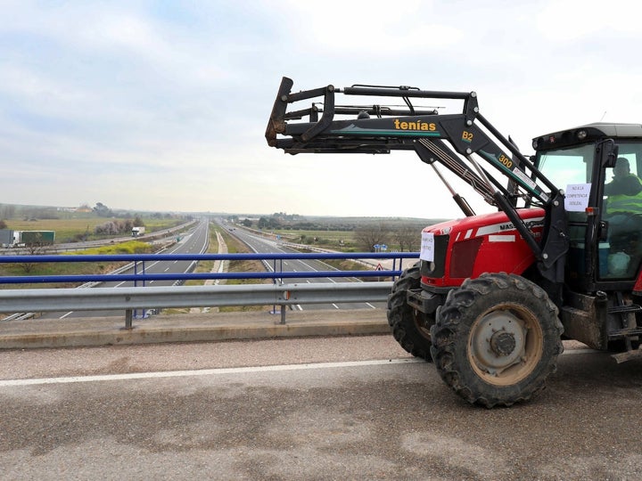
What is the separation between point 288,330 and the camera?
6652 millimetres

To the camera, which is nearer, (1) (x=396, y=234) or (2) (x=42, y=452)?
(2) (x=42, y=452)

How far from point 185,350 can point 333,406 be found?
8.32 ft

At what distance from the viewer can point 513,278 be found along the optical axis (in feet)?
14.2

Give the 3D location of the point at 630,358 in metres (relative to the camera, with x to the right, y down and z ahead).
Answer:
(2.92, 1.11, 4.48)

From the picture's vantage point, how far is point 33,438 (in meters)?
3.59

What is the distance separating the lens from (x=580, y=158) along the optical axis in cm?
482

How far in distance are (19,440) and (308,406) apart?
2240mm

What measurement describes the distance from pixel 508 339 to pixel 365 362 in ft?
5.80

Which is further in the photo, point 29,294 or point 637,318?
point 29,294

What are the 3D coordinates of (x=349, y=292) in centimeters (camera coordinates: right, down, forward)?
(43, 77, 700)

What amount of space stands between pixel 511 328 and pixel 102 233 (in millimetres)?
48795

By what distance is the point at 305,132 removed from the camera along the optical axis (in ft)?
14.9

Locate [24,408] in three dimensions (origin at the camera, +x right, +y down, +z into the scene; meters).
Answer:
(-2.57, 1.46, 4.12)

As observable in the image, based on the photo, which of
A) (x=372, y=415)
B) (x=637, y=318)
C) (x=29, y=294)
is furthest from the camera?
(x=29, y=294)

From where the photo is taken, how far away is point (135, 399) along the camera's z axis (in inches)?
171

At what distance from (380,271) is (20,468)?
213 inches

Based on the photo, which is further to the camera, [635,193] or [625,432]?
[635,193]

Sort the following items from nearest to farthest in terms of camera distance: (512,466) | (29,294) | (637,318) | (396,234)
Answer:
(512,466)
(637,318)
(29,294)
(396,234)

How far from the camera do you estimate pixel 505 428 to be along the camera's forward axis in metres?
3.79

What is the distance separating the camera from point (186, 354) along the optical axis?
5.78 metres

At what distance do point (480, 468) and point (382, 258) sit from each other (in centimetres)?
464

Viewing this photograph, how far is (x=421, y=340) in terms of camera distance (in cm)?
544
